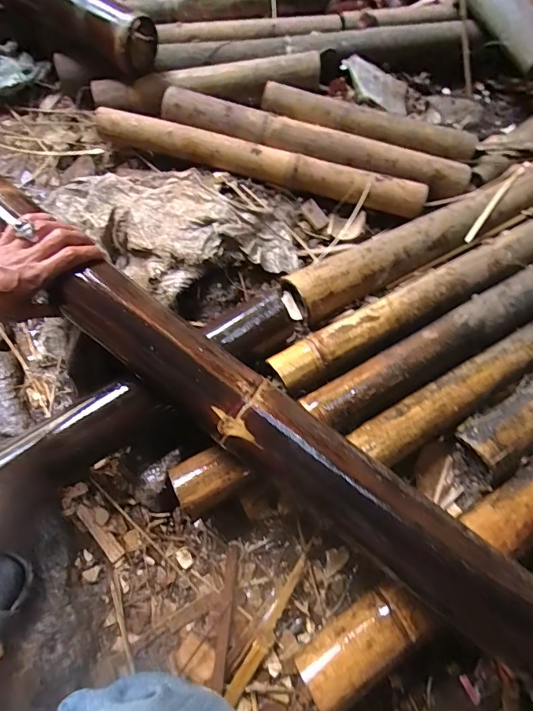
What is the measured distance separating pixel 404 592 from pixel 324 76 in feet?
2.911

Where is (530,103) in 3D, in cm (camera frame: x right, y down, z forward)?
(54.1, -51.6, 90.0)

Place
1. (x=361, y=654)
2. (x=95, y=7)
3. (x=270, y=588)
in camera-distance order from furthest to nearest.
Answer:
(x=95, y=7) > (x=270, y=588) > (x=361, y=654)

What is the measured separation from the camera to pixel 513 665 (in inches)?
16.22

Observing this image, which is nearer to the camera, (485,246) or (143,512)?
(143,512)

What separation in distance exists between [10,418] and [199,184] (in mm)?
444

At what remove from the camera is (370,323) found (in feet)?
2.049

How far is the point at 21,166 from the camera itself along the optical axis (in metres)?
0.821

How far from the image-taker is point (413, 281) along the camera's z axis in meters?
0.680

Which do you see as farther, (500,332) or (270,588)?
(500,332)

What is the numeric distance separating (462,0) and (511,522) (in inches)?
37.02

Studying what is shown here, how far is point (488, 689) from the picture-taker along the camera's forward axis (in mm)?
541

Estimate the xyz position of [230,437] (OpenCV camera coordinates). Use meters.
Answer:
(-0.038, 0.087, 0.468)

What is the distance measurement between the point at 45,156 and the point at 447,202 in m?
0.715

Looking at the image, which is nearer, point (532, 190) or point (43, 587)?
point (43, 587)

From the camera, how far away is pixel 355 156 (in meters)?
0.744

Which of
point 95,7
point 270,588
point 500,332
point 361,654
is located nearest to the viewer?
point 361,654

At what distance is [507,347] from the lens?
2.064 ft

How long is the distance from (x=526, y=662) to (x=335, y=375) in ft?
1.176

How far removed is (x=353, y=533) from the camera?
460 millimetres

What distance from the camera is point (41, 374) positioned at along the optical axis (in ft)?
2.154

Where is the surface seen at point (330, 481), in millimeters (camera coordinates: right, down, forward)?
(66, 128, 450)

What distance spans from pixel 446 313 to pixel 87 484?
1.857ft
